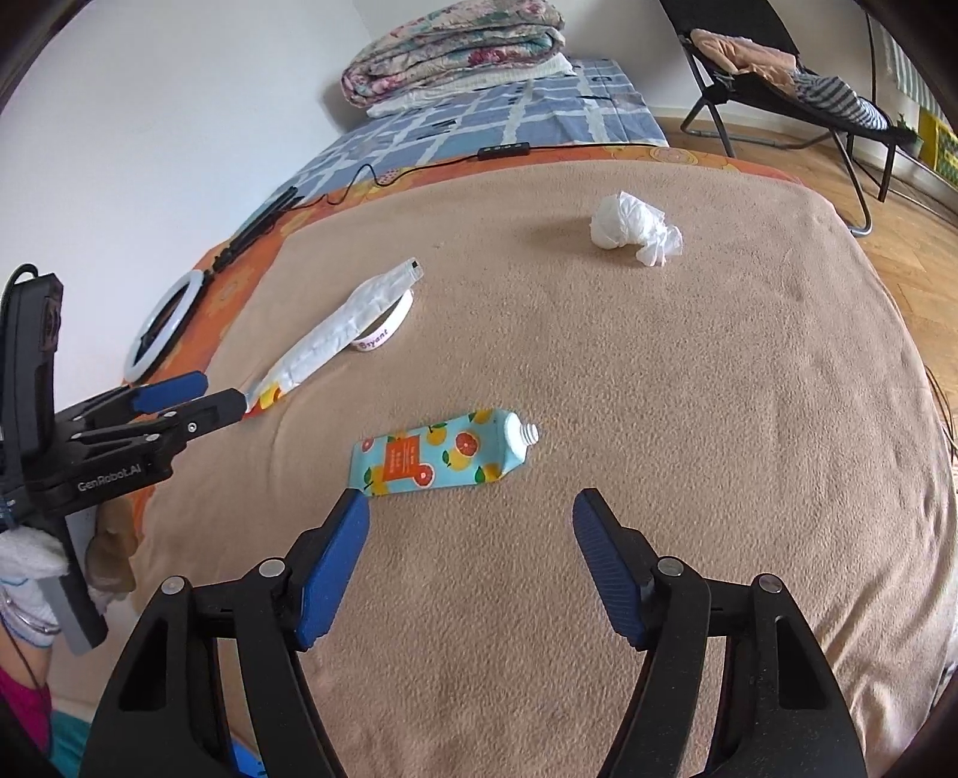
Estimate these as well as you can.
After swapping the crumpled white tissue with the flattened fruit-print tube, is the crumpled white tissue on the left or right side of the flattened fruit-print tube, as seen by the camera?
Left.

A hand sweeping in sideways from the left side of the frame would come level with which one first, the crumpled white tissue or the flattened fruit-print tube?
The flattened fruit-print tube.

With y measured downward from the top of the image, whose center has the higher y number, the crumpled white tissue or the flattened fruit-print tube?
The flattened fruit-print tube.

